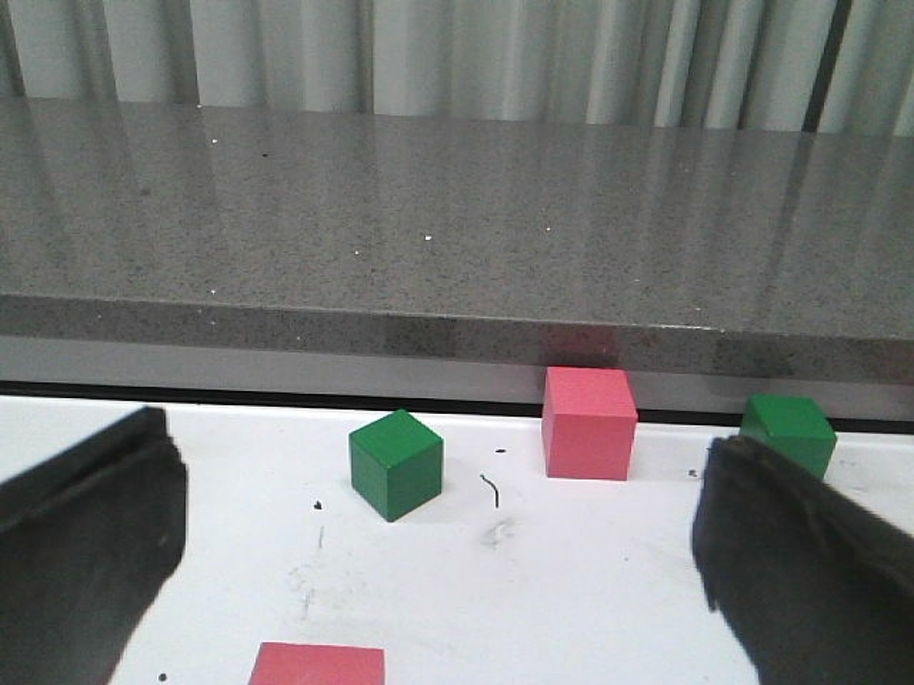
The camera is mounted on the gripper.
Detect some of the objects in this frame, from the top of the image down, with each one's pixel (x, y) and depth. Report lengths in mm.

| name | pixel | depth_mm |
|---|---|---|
| red cube | [590, 418] | 499 |
| green cube | [796, 427] | 513 |
| green cube | [396, 458] | 469 |

